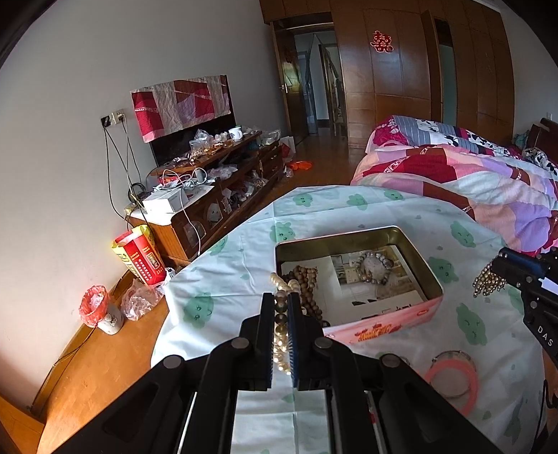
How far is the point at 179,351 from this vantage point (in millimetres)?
223

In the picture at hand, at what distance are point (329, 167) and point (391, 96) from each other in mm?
1377

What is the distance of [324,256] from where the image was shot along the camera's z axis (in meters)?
0.34

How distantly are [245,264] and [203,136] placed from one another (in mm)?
1341

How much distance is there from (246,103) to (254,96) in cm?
21.2

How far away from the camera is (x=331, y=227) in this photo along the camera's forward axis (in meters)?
0.41

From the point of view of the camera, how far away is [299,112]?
3339 millimetres

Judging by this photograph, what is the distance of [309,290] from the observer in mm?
268

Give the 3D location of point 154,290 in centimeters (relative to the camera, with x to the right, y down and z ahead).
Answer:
(-71.6, 35.3, 108.4)

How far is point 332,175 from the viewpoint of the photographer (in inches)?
86.00

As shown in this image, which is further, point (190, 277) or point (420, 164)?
point (420, 164)

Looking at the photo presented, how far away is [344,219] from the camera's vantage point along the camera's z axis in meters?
0.42

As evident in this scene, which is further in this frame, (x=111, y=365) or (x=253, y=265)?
(x=111, y=365)

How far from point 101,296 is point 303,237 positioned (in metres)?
1.16

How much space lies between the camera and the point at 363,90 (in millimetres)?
2378

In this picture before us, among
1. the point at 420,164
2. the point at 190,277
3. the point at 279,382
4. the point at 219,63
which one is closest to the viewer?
the point at 279,382

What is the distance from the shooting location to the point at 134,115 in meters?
1.07

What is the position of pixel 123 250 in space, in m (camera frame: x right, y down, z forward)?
(-0.874, 0.117, 1.011)

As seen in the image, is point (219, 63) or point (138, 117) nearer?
point (138, 117)

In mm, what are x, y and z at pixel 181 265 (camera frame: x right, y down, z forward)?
(-599, 230, 1243)

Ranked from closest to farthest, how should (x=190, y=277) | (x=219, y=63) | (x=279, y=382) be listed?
(x=279, y=382) < (x=190, y=277) < (x=219, y=63)

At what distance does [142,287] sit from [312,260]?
1.16 metres

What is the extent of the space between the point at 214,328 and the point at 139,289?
1074 millimetres
